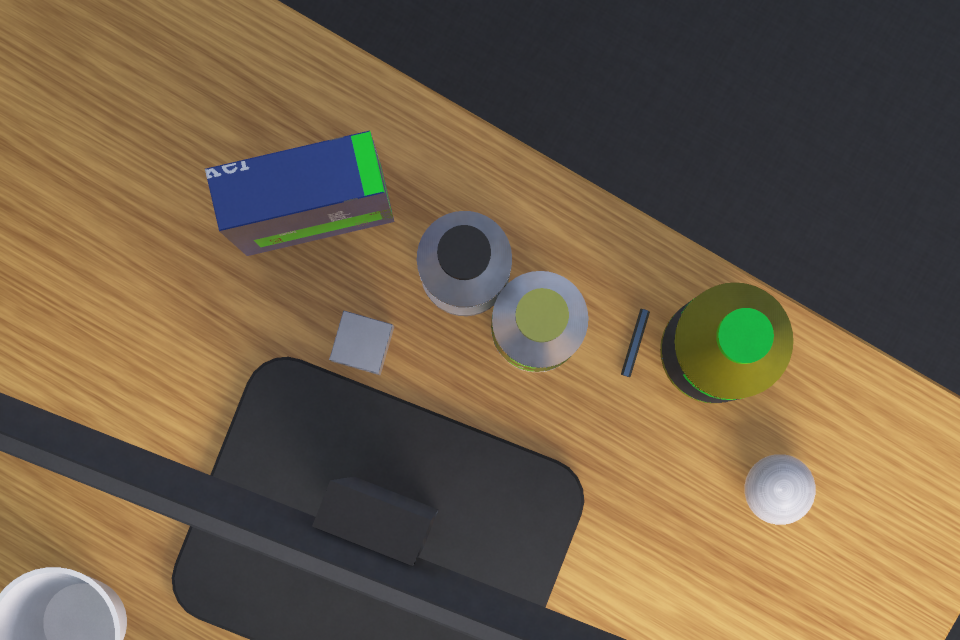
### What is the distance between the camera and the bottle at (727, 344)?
Looks like 1.41 m.

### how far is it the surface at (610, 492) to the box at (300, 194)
approx 0.30 m

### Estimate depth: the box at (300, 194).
The depth is 1.43 m.

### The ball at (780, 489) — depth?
Depth: 1.56 m.

